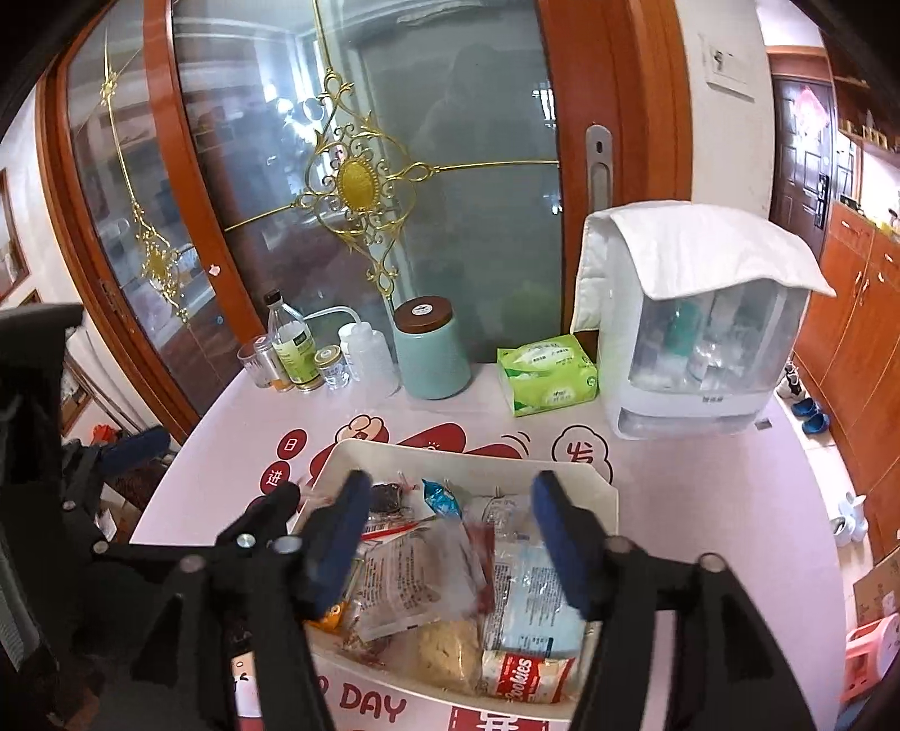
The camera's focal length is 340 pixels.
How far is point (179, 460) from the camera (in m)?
0.515
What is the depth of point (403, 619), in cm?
24.4
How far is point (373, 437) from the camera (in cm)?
49.8
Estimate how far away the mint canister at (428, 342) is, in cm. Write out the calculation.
Actual size ~ 15.5 cm
Endpoints: (419, 297), (441, 398)
Size in pixels = sqrt((441 - 419)**2 + (398 - 297)**2) = 103 px
Depth = focal length * actual size / size in pixels = 340 * 15.5 / 103 = 51.2 cm
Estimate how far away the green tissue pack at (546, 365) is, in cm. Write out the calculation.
Actual size ~ 9.7 cm
Endpoints: (541, 340), (556, 408)
Size in pixels = sqrt((556 - 541)**2 + (408 - 340)**2) = 70 px
Depth = focal length * actual size / size in pixels = 340 * 9.7 / 70 = 47.1 cm
